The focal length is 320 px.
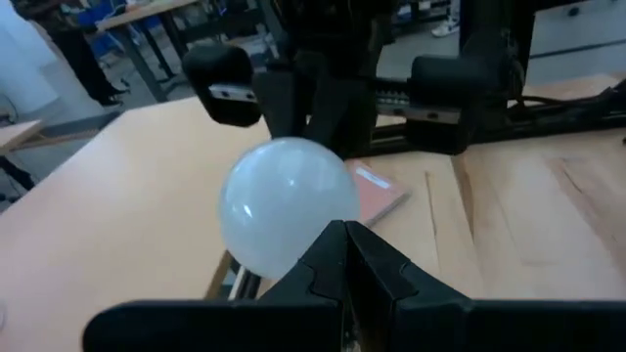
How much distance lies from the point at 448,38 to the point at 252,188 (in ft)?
10.29

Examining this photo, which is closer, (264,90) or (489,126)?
(264,90)

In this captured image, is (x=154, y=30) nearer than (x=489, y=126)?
No

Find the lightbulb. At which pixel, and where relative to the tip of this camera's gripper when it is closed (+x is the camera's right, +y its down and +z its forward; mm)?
[286,206], offset (-21, -8, 12)

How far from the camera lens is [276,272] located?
0.411 feet

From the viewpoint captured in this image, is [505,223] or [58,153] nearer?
[505,223]

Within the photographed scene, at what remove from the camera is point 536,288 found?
343mm

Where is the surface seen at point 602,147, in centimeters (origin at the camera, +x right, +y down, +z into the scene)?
(42.8, -4.8, 46.9)

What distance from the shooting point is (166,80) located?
9.413 ft

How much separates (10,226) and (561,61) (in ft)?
8.71

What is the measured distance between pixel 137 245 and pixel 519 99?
712 mm

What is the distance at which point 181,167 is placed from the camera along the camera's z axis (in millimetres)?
746

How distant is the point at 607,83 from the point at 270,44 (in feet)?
6.98

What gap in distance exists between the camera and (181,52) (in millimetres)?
2751

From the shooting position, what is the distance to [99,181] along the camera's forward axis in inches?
31.68

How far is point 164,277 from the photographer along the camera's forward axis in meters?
0.49

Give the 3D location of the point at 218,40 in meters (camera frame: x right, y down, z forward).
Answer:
(-0.798, -1.136, 2.589)

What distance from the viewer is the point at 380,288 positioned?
0.07 meters

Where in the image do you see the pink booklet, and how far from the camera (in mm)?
[377,191], 511 mm
